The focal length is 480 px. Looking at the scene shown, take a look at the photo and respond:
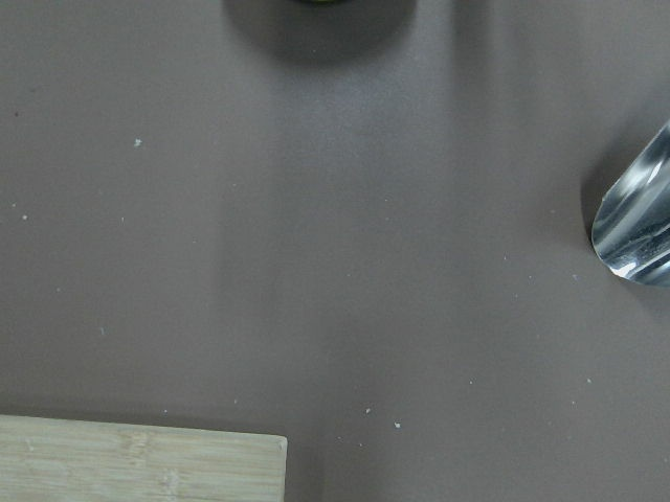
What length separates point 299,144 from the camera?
1.061 feet

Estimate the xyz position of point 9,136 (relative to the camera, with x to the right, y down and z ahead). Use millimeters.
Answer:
(-224, -78, 332)

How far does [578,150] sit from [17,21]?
15.78 inches

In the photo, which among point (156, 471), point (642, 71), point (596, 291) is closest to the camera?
point (156, 471)

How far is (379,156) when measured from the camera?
0.320m

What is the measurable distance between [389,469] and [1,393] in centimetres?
24.8

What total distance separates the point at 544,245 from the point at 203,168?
0.228m

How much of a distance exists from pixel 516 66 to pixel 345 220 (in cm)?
15.7

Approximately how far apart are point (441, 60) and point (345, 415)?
24.2cm

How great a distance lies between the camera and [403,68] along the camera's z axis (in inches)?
12.97

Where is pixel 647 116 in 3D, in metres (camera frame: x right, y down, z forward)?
(0.206, -0.088, 0.319)

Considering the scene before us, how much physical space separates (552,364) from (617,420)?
49mm

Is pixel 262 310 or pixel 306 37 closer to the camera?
pixel 262 310

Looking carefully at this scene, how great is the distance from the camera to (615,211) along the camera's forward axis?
0.291 metres

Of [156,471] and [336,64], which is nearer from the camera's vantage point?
[156,471]

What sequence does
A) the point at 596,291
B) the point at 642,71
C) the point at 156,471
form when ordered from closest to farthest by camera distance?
the point at 156,471 < the point at 596,291 < the point at 642,71

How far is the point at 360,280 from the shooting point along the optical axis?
12.14 inches

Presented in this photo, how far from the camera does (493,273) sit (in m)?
0.307

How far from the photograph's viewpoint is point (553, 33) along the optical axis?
1.083 ft

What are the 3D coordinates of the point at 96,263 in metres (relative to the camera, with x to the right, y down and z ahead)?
(-0.156, 0.009, 0.316)

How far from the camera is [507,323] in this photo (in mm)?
302

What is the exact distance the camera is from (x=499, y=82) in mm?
326

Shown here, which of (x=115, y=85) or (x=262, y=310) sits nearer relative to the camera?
(x=262, y=310)
